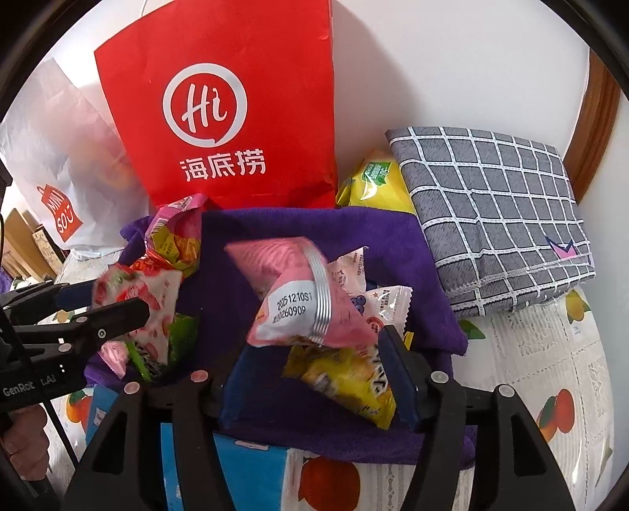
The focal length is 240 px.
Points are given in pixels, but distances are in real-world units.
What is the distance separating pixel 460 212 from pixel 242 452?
0.27 metres

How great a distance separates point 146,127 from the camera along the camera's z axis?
0.532 feet

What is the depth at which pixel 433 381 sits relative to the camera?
71 millimetres

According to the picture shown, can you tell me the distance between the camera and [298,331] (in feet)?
0.33

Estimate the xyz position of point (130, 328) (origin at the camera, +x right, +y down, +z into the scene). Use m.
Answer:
(-0.112, 0.036, 0.108)

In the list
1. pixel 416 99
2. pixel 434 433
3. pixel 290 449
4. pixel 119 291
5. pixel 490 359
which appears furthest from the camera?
pixel 416 99

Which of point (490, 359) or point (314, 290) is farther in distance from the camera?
point (490, 359)

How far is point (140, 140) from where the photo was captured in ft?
0.56

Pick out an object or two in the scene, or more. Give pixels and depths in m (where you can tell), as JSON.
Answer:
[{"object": "yellow packet", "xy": [346, 377]}, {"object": "puffy pink packet", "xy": [299, 299], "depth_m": 0.104}]

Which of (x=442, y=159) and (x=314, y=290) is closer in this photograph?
(x=314, y=290)

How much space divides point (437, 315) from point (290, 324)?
0.12 meters

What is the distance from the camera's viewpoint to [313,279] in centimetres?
11.1

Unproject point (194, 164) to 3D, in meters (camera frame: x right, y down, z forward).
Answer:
(-0.126, -0.104, 0.205)

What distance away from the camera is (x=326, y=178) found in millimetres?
226

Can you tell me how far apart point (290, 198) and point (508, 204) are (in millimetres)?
263

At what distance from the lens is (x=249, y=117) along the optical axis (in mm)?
169

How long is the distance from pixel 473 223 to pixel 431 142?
0.361 ft

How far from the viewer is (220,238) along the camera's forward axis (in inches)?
9.93
